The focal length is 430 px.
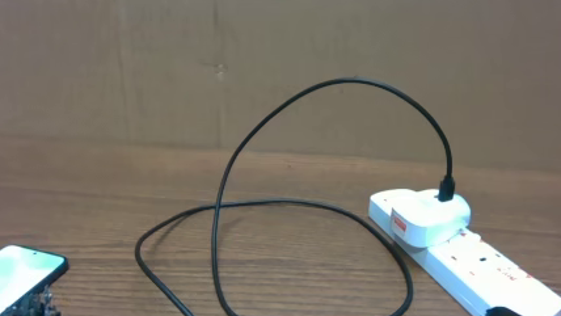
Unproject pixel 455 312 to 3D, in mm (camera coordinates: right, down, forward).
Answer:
(144, 127, 346)

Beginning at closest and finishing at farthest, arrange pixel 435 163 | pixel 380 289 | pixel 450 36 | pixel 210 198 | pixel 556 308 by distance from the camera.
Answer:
pixel 556 308 < pixel 380 289 < pixel 210 198 < pixel 450 36 < pixel 435 163

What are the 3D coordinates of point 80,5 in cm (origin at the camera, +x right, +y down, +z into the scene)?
(-28.2, -21.5, 60.2)

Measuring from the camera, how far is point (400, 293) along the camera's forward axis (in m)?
0.366

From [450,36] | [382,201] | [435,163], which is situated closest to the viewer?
[382,201]

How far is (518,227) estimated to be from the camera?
0.461 m

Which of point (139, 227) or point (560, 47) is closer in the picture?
point (139, 227)

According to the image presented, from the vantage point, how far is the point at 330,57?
58.3cm

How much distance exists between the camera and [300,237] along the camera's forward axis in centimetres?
44.1

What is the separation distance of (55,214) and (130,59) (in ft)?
0.841

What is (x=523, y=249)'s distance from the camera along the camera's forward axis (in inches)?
16.78

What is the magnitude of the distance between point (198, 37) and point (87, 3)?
0.165 metres

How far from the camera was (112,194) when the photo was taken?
0.517 metres

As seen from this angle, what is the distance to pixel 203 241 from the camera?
0.431m

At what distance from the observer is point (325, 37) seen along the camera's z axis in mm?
575

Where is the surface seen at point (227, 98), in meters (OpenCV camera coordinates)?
(-0.077, -0.086, 0.624)

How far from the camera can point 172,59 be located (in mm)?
613

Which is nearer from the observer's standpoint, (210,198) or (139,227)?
(139,227)

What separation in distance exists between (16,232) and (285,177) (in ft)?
1.032

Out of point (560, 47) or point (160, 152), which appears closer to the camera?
point (560, 47)

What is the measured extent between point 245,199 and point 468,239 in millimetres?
248

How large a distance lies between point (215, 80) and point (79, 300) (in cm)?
36.0

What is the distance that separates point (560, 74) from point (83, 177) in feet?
2.088
